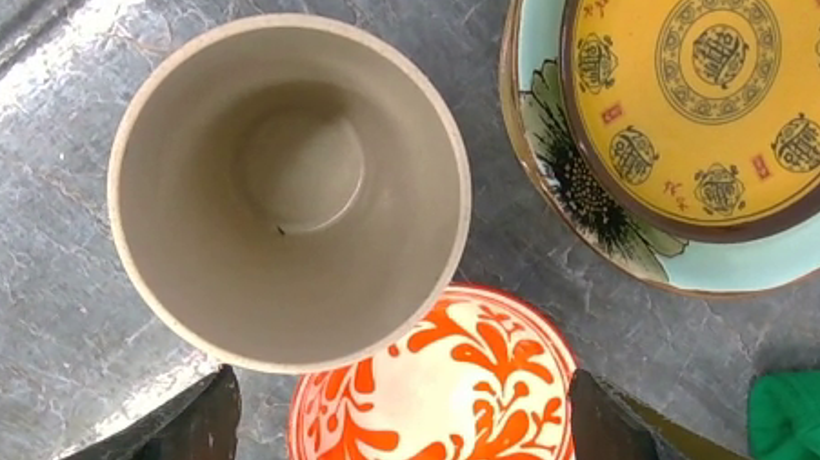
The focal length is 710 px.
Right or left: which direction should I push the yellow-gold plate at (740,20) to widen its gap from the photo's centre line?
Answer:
Right
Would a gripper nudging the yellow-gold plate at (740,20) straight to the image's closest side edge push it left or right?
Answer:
Right
